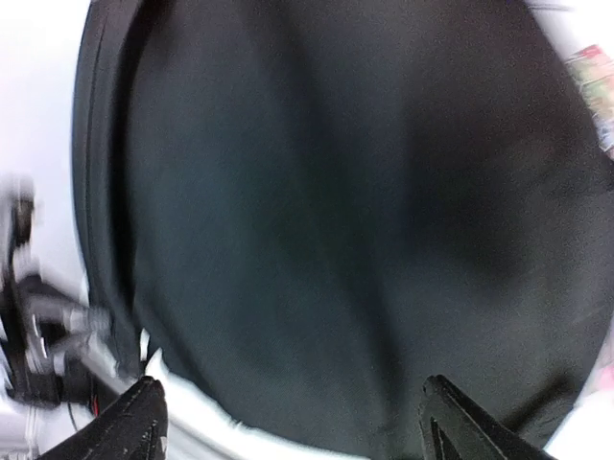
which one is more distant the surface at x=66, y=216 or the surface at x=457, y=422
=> The surface at x=66, y=216, it's more distant.
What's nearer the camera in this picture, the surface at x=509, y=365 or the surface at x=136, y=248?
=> The surface at x=509, y=365, it seems.
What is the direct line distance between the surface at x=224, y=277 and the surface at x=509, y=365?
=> Close to 188 millimeters.
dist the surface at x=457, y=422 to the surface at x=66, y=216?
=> Just about 668 millimeters.
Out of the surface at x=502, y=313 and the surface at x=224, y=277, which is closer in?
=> The closer one is the surface at x=502, y=313.
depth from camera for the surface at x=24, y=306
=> Roughly 177 millimeters.
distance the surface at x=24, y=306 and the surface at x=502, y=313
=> approx 309 millimeters
